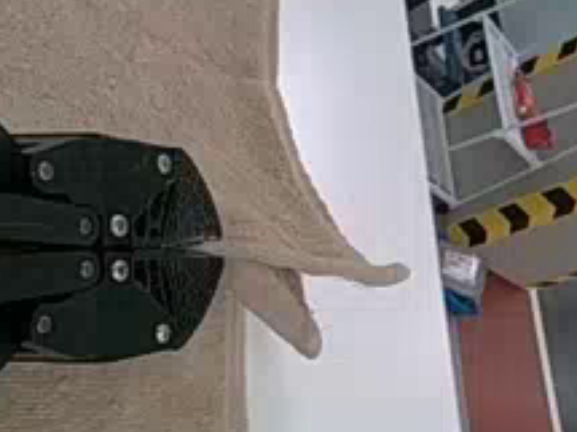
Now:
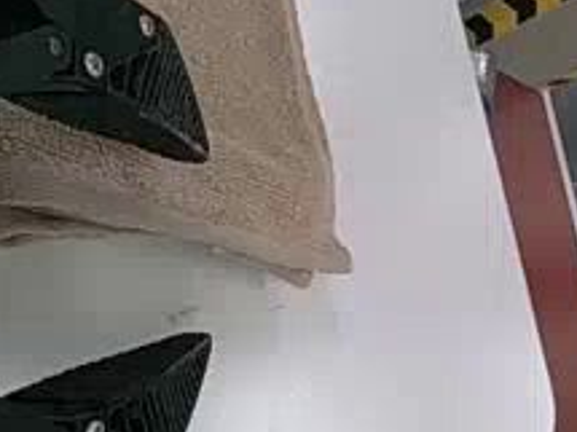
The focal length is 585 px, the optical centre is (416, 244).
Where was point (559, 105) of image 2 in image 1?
[545, 304]
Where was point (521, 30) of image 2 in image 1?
[513, 239]
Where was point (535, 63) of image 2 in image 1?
[525, 266]
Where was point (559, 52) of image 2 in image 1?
[548, 258]
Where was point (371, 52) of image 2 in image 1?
[348, 422]
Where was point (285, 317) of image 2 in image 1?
out of view
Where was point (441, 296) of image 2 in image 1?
out of view
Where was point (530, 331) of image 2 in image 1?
out of view
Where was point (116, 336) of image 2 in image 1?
out of view
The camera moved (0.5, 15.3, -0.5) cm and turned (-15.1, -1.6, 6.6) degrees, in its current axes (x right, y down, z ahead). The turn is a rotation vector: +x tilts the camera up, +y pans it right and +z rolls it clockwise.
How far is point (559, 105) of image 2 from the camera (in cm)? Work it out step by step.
In image 1: (545, 304)
Lens distortion: small
With the camera's turn undone = (545, 304) rotated by (15.1, 1.6, -6.6) degrees = (561, 132)
Disparity in y = 132 − 105 = 27 px
Pixels from centre = 132 − 244 = -112 px
Depth = (focal length × move down − pixels from centre × move ahead) / disparity = (585 × 15.3 − (-112) × (-0.5)) / 27 = (8950.5 − 56) / 27 = 8894.5 / 27 = 329.4 cm
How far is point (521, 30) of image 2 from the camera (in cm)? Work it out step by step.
In image 1: (513, 239)
Lens distortion: small
With the camera's turn undone = (513, 239) rotated by (15.1, 1.6, -6.6) degrees = (524, 68)
Disparity in y = 68 − 30 = 38 px
Pixels from centre = 68 − 244 = -176 px
Depth = (focal length × move down − pixels from centre × move ahead) / disparity = (585 × 15.3 − (-176) × (-0.5)) / 38 = (8950.5 − 88) / 38 = 8862.5 / 38 = 233.2 cm
